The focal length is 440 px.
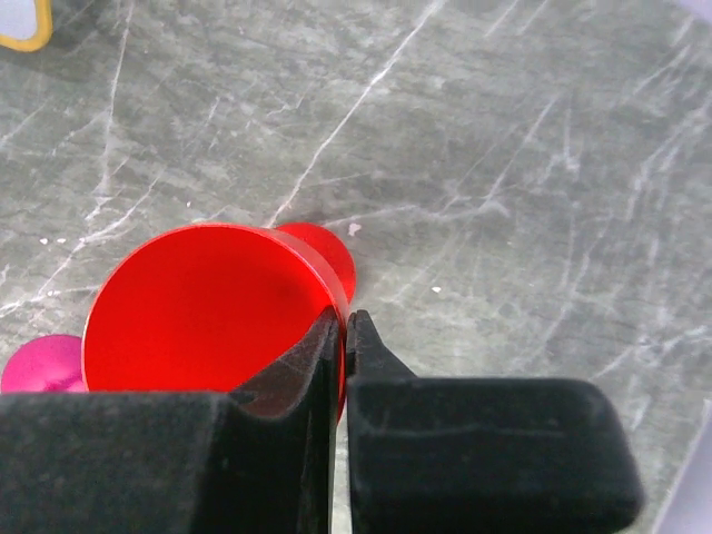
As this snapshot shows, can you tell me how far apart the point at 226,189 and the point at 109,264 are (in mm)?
94

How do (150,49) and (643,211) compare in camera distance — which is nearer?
(150,49)

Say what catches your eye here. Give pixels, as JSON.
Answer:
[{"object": "red wine glass", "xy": [199, 305]}]

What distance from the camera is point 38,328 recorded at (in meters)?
0.294

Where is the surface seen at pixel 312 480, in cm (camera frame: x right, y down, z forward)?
(-0.8, 3.1, 6.2)

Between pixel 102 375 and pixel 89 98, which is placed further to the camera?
pixel 89 98

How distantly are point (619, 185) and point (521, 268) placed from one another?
10.2 centimetres

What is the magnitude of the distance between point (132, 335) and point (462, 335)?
0.238 m

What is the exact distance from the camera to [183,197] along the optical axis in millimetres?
298

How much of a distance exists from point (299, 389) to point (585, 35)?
35.7 cm

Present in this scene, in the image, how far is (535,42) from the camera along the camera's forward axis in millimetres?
317

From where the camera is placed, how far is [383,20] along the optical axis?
0.992 ft

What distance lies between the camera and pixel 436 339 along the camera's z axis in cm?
33.1

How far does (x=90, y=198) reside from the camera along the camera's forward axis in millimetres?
290

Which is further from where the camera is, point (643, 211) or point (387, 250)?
point (643, 211)

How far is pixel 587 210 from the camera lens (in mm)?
336

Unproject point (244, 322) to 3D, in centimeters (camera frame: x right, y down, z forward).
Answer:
(-5.1, 2.5, 18.6)

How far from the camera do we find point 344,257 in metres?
0.301
